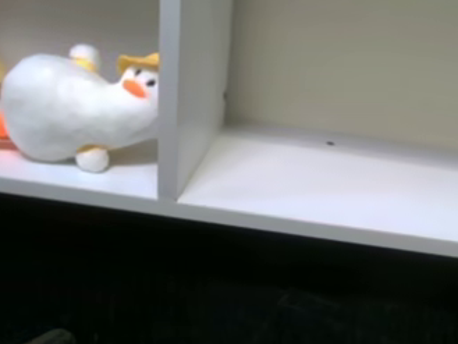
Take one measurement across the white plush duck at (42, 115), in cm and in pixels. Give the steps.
True span ≈ 7.4 cm
Edge pixels: (36, 159), (51, 55)
Span in the image = √((51 − 36)² + (159 − 55)²) = 105 px
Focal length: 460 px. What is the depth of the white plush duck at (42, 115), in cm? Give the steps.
Distance from the camera = focal length × true span / span in the image = 460 × 7.4 / 105 = 32.4 cm
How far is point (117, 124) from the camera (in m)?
0.320
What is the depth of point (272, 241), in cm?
45.0
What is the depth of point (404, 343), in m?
0.348
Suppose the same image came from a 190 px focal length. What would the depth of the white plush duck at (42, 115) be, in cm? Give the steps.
Distance from the camera = focal length × true span / span in the image = 190 × 7.4 / 105 = 13.4 cm
